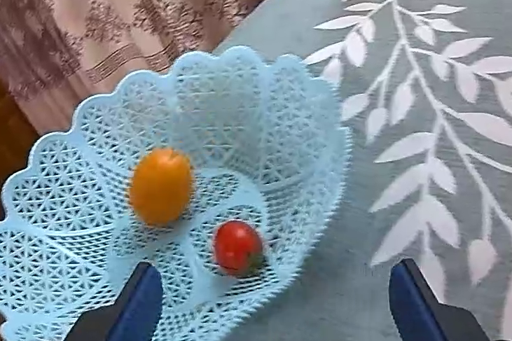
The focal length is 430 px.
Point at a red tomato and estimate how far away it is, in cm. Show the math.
Location: (238, 249)
Edges: (238, 220), (238, 276)
Apparent size = 276 - 220 = 56 px
Physical size ≈ 2.7 cm
Distance = focal length · physical size / apparent size = 430 · 2.7 / 56 = 20.7 cm
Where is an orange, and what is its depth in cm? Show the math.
Location: (160, 189)
Edges: (161, 148), (161, 225)
Apparent size = 225 - 148 = 77 px
Physical size ≈ 4.5 cm
Distance = focal length · physical size / apparent size = 430 · 4.5 / 77 = 25.1 cm
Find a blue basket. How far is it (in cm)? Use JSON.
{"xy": [262, 132], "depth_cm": 26.5}
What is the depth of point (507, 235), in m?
0.17
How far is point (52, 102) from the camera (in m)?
1.37
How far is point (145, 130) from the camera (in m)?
0.29
